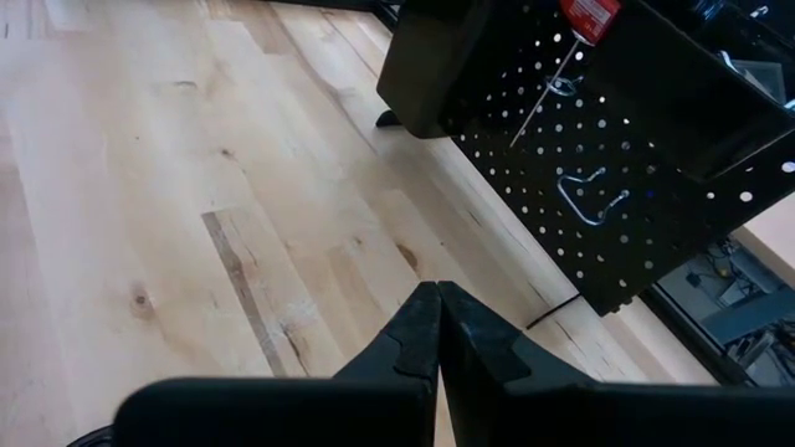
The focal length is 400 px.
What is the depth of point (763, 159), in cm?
23.8
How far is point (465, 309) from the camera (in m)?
0.08
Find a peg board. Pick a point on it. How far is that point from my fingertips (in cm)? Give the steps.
Where the fingertips would meet: pixel (438, 293), depth ≈ 10.9 cm
Peg board: pixel (677, 212), depth ≈ 28.1 cm
Ahead = object depth − fingertip depth = 28.1 − 10.9 = 17.2 cm
Right of the fingertips ≈ 18.6 cm
Down from the fingertips ≈ -2.7 cm
Straight-line distance = √(ahead² + right² + down²) = √(17.2² + 18.6² + (-2.7)²) = 25.5 cm
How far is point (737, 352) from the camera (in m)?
0.38
